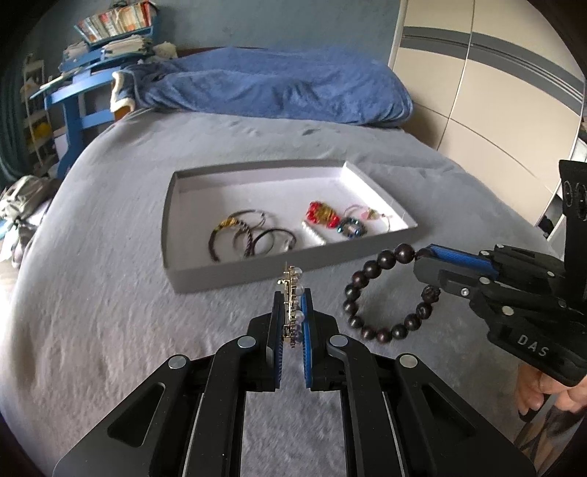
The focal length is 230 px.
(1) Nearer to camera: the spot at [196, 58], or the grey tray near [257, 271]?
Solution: grey tray near [257, 271]
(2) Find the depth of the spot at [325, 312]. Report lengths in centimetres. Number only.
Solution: 19.7
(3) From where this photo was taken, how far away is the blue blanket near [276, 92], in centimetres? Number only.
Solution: 78.0
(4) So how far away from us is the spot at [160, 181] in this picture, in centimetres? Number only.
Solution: 32.1
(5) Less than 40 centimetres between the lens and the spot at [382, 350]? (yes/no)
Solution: yes
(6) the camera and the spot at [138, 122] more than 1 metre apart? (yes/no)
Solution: no
